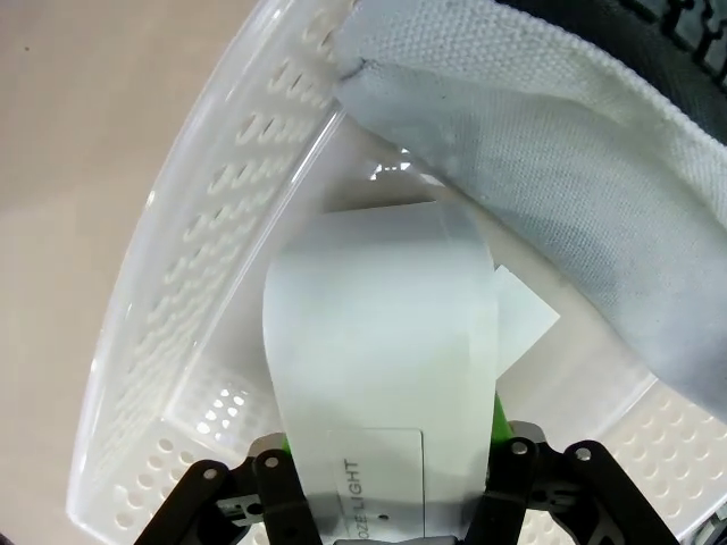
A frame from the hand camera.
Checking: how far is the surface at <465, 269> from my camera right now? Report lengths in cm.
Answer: 7.6 centimeters
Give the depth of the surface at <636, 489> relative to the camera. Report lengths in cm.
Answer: 7.2 centimeters
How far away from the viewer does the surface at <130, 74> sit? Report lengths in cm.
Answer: 12.8 centimeters
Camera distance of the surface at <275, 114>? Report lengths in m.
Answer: 0.087 meters
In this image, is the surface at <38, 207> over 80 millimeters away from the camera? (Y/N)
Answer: Y
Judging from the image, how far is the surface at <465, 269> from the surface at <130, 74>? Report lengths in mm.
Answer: 144 millimeters
